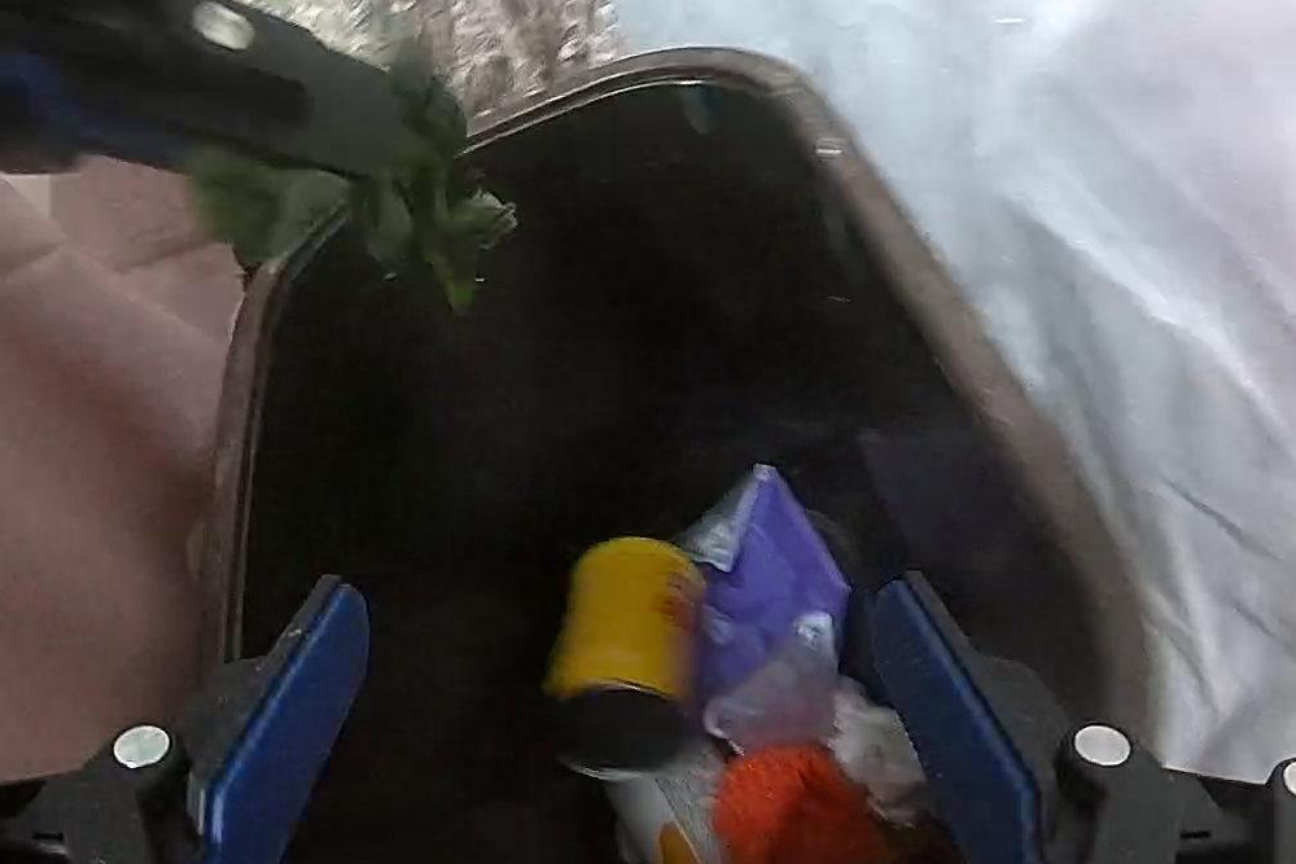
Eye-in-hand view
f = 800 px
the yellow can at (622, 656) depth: 345 mm.
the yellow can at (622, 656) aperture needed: 64 mm.
